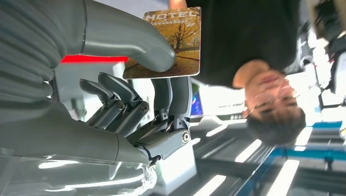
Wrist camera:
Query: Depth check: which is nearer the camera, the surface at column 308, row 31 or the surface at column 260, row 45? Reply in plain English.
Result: The surface at column 260, row 45 is nearer.
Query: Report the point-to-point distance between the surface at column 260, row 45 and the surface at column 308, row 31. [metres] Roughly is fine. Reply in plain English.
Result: Approximately 1.6 meters.
